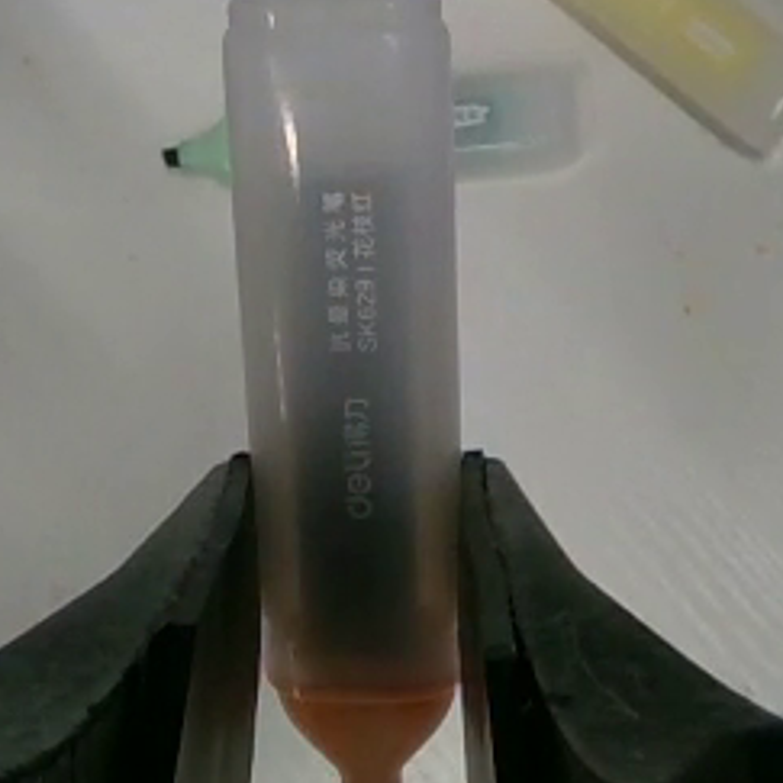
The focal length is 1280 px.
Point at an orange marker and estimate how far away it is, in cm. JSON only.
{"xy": [339, 314], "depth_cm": 13.2}
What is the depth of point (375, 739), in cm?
14.5
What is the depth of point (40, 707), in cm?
7.8
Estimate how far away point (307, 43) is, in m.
0.128
